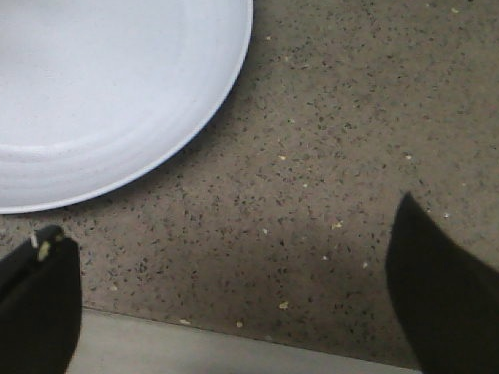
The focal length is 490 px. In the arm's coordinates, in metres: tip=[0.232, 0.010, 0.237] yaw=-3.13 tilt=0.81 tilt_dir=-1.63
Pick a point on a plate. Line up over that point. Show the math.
Plate: pixel (55, 44)
Going straight down, the gripper lands at: (213, 307)
Gap right in the image ≈ -0.086 m
Gap up in the image ≈ 0.136 m
Image right, in the arm's axes = (cos(yaw), sin(yaw)) = (cos(-3.13), sin(-3.13)) = (-1.000, -0.012)
Image up, in the arm's axes = (-sin(yaw), cos(yaw)) = (0.012, -1.000)
Move = gap right × image right + gap up × image up = -0.086 × (-1.000, -0.012) + 0.136 × (0.012, -1.000) = (0.088, -0.135) m
New position = tip + move = (0.232, 0.010) + (0.088, -0.135) = (0.320, -0.125) m
Length of the move = √(0.088² + (-0.135)²) = 0.161 m
Lined up to begin with (within 0.02 m)? 0.161 ≥ 0.02, so no
